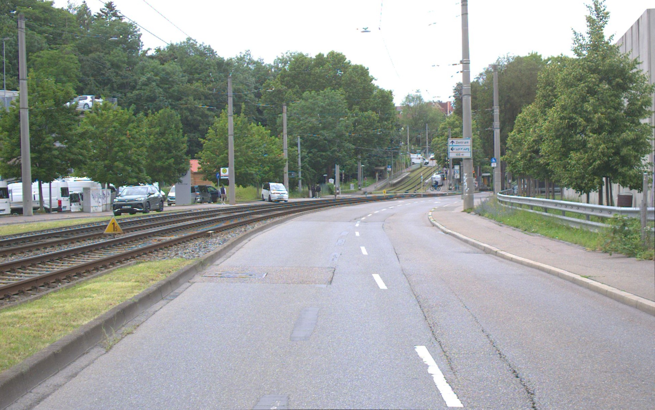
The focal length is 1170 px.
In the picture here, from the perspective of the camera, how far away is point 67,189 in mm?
78787

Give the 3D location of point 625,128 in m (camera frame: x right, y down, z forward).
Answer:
(9.33, -2.24, 36.34)

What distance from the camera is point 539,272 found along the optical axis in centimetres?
2100

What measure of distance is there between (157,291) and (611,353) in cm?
630

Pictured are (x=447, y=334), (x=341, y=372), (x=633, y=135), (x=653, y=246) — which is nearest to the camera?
(x=341, y=372)

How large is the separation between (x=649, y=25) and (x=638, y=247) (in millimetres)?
23434

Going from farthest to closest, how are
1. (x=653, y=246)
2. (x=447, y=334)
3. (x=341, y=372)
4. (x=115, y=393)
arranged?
(x=653, y=246)
(x=447, y=334)
(x=341, y=372)
(x=115, y=393)

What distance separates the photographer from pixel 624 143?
36022 mm

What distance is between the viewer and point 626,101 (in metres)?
36.0

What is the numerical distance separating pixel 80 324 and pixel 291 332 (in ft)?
7.08

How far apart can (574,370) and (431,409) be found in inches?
92.6

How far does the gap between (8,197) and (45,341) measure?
6039 centimetres

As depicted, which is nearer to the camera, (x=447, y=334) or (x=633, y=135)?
(x=447, y=334)

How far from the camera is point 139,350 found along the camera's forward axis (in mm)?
10787

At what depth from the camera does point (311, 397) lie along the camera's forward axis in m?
8.59

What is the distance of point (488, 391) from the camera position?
8.91m

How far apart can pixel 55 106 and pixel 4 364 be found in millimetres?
62982

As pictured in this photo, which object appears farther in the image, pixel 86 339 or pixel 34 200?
pixel 34 200

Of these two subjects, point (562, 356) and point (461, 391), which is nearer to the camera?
point (461, 391)

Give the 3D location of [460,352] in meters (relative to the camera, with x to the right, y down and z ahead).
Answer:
(1.27, 1.41, 11.01)

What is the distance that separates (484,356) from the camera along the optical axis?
10.8 meters

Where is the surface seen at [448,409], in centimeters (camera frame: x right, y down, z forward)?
(87, 145, 820)

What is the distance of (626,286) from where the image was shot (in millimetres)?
17030
